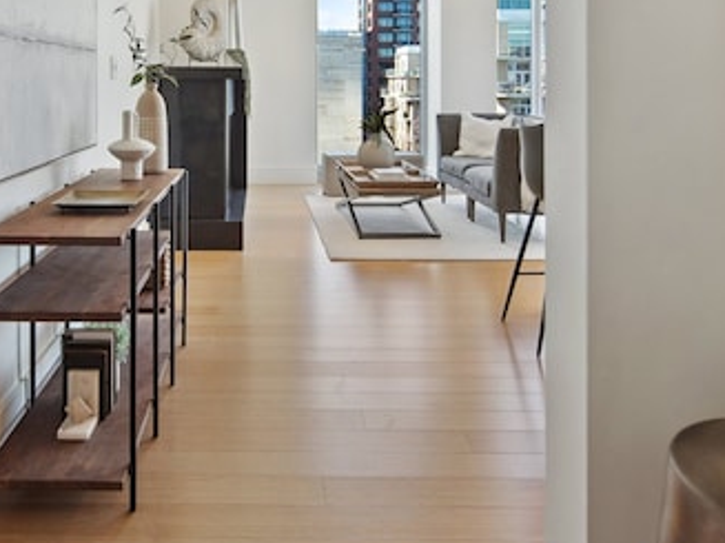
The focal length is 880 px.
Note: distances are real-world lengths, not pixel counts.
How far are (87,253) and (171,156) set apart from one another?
2.97 metres

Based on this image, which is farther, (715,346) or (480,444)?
(480,444)

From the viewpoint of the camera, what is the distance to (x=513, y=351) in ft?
12.1

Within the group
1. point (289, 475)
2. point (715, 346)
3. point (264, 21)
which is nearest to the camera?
point (715, 346)

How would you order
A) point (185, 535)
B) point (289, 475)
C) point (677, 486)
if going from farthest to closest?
point (289, 475)
point (185, 535)
point (677, 486)

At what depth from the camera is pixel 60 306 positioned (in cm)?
203

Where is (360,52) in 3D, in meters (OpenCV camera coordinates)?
(-0.03, -2.53, 10.09)

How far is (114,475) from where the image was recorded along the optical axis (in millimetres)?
2064

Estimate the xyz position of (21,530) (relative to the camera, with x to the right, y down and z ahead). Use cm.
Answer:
(-80, 61, 204)

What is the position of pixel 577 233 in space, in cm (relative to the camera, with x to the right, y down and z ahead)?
(30, -6, 130)

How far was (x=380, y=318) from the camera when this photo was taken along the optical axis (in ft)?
13.6

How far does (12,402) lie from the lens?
2444 mm

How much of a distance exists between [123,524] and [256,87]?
8.04 meters

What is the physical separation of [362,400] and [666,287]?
187 cm

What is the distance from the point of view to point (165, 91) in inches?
216

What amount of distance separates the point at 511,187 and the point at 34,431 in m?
4.26

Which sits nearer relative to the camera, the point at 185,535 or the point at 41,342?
the point at 185,535

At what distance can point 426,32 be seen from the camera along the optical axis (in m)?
9.92

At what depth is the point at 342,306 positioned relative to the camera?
4.34 metres

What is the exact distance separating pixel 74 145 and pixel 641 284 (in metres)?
2.32

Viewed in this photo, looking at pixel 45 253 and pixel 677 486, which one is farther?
pixel 45 253

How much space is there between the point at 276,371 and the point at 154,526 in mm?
1260

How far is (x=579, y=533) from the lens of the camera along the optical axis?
1.35 metres
